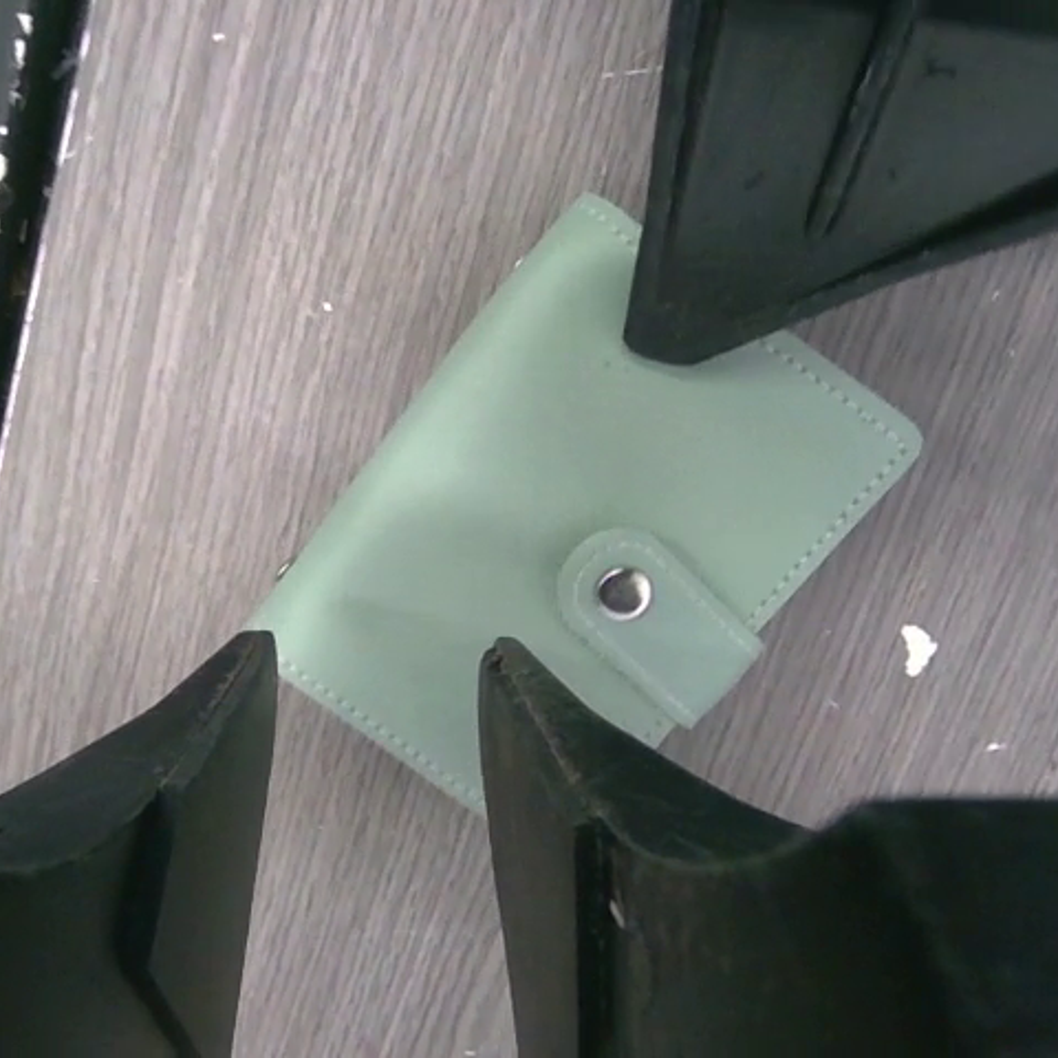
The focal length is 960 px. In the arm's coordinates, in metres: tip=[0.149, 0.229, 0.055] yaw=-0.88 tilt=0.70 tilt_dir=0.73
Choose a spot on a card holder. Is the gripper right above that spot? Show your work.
Card holder: pixel (598, 501)
Going straight down, the gripper lands at: (377, 614)
Gap right in the picture ≈ 0.039 m
Gap up in the picture ≈ 0.021 m
Picture right, in the arm's axes = (cos(yaw), sin(yaw)) = (cos(-0.88), sin(-0.88)) = (0.637, -0.771)
Picture up, in the arm's axes = (-sin(yaw), cos(yaw)) = (0.771, 0.637)
Move = gap right * picture right + gap up * picture up = 0.039 * (0.637, -0.771) + 0.021 * (0.771, 0.637) = (0.041, -0.017) m
New position = tip + move = (0.149, 0.229) + (0.041, -0.017) = (0.190, 0.212) m
Length of the move = sqrt(0.041^2 + (-0.017)^2) = 0.044 m
Lined up (within 0.02 m)? 0.044 >= 0.02, so no
